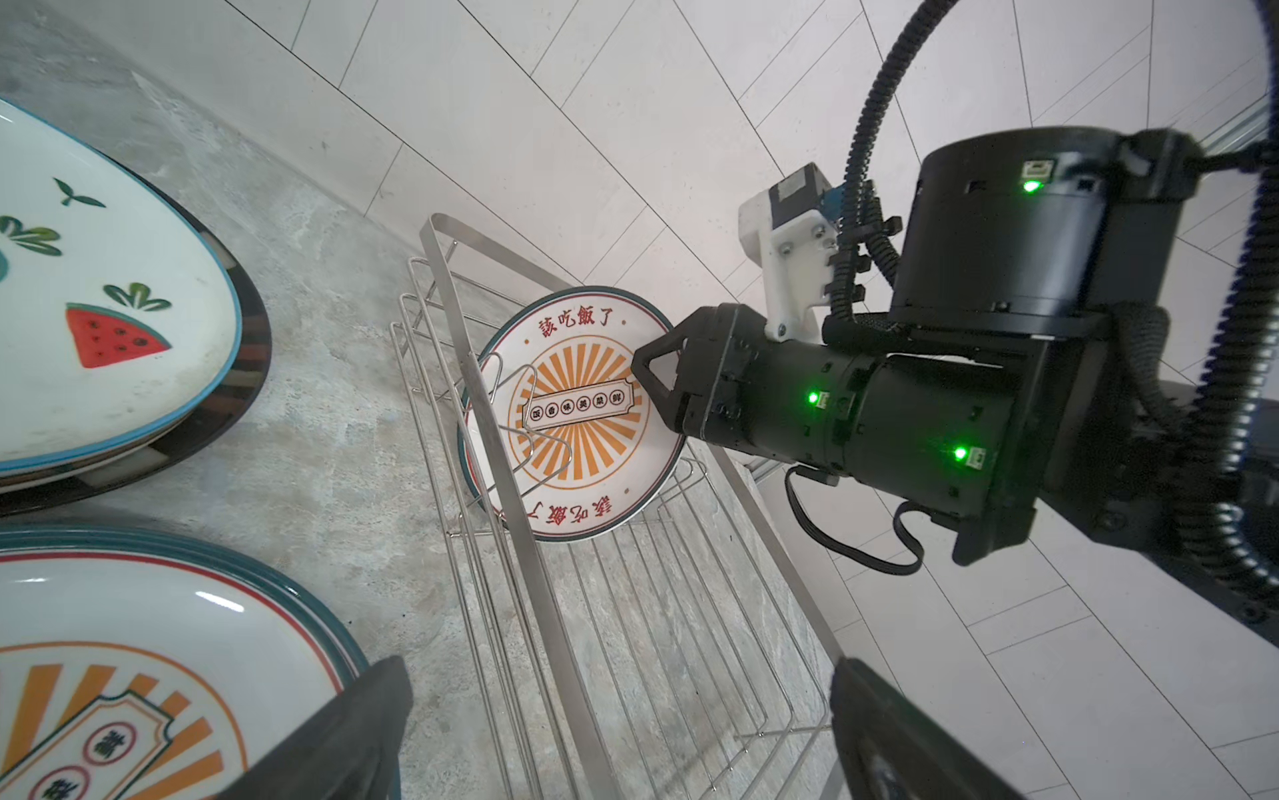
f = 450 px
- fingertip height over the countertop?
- 18.2 centimeters
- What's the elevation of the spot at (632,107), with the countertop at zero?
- 24.0 centimeters
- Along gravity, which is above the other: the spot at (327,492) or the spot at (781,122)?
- the spot at (781,122)
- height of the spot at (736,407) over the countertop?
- 19.8 centimeters
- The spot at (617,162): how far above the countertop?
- 19.3 centimeters
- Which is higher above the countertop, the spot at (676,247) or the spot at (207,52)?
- the spot at (676,247)
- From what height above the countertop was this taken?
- 25.4 centimeters
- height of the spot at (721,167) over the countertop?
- 27.2 centimeters
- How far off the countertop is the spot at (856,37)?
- 43.8 centimeters
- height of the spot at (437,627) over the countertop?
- 0.0 centimeters
